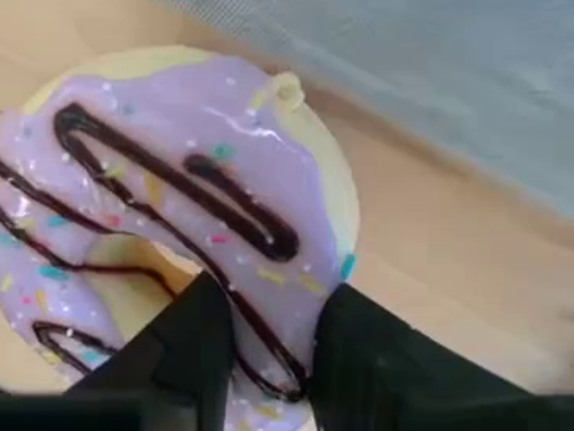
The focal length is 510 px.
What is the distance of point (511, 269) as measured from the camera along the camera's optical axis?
6.60 inches

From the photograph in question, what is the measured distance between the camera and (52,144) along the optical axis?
8.6 centimetres

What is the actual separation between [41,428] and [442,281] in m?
0.152

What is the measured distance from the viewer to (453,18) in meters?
0.131

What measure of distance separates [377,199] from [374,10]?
0.054m

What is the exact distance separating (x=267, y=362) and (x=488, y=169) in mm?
94

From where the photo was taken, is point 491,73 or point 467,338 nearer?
point 491,73

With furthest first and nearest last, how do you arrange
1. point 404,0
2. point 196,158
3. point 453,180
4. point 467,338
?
1. point 467,338
2. point 453,180
3. point 404,0
4. point 196,158

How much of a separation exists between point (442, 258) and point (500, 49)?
0.064 meters

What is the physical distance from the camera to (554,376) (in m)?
0.189

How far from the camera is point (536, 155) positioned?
5.86 inches

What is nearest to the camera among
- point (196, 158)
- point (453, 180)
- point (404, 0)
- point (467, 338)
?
point (196, 158)

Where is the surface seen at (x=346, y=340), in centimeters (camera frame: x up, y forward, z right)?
(-1.9, 8.0, 0.9)

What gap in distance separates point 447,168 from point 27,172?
11.2 centimetres

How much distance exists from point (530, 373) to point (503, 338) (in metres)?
0.019

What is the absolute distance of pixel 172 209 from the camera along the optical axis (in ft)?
0.281

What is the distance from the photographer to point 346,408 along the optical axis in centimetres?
8.3

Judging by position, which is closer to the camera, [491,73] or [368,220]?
[491,73]

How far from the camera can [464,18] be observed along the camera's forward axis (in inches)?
5.16

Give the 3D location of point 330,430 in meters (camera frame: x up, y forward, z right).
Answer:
(-0.038, 0.092, 0.007)

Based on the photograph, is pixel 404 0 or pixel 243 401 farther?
pixel 404 0

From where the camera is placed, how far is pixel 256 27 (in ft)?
0.435

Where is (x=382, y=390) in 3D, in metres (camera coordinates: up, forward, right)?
(-0.023, 0.069, 0.012)
